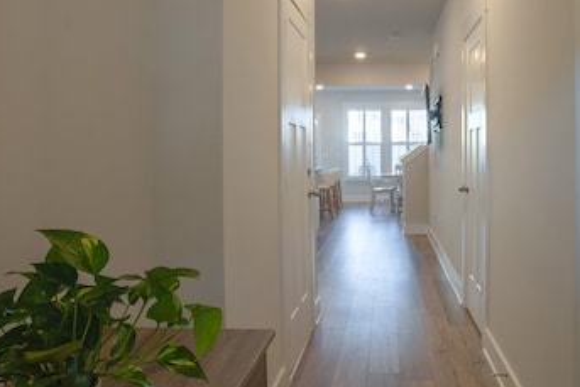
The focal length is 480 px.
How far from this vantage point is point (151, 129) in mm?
1608

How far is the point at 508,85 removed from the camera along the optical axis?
2130 mm

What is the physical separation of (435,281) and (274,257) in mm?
2411

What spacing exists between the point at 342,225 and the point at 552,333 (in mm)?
5954

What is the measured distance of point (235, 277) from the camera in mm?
1700

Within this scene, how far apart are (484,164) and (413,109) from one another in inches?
311

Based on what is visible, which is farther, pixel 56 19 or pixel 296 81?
pixel 296 81

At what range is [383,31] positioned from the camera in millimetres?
5616

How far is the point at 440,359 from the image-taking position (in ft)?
8.80

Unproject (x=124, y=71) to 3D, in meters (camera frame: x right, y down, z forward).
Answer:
(-0.47, -0.37, 1.51)

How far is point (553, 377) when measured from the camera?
5.23 ft

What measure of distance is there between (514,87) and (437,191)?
3.45 meters

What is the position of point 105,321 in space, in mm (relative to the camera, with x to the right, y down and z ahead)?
(-260, 185, 792)

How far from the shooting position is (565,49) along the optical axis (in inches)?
53.8

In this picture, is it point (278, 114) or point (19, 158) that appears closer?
point (19, 158)

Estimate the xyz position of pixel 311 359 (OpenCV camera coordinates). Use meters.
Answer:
(0.15, 0.93, 2.81)

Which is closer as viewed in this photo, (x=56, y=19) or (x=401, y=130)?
(x=56, y=19)

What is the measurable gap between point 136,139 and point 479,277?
2.31 metres

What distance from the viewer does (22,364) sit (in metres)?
0.75

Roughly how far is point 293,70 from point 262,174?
0.78m

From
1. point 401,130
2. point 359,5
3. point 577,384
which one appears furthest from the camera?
point 401,130

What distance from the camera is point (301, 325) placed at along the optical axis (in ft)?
9.33

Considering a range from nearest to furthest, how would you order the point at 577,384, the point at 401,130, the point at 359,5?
1. the point at 577,384
2. the point at 359,5
3. the point at 401,130
